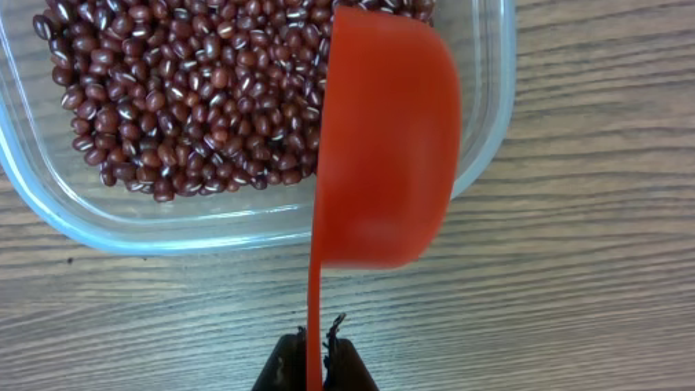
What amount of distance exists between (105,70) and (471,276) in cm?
19.1

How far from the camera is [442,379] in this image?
252 mm

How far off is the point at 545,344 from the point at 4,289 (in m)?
0.29

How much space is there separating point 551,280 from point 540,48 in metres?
0.12

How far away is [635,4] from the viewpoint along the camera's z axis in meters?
0.20

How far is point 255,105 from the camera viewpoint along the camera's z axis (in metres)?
0.16

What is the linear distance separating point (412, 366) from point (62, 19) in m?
0.23

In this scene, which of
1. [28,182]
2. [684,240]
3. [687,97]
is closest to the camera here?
[28,182]

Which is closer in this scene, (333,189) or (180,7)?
(333,189)

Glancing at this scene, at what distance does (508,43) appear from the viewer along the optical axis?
131mm

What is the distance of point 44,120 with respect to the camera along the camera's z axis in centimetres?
19.2

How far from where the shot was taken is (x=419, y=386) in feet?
0.83

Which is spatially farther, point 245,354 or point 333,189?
point 245,354

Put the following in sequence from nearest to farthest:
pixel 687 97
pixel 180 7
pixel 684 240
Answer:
pixel 180 7 < pixel 687 97 < pixel 684 240

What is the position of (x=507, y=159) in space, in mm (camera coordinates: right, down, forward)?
(76, -17, 217)

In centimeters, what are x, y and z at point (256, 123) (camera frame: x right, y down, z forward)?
(-3.3, -2.6, 16.2)

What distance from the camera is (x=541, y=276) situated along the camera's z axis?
9.33 inches

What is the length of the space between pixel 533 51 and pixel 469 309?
0.13m

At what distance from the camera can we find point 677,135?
21.9cm

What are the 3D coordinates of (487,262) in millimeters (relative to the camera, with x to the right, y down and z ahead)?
(72, 34, 233)

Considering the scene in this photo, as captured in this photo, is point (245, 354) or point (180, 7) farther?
point (245, 354)

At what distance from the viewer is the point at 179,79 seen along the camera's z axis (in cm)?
15.8

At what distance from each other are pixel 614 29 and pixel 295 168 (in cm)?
15.6
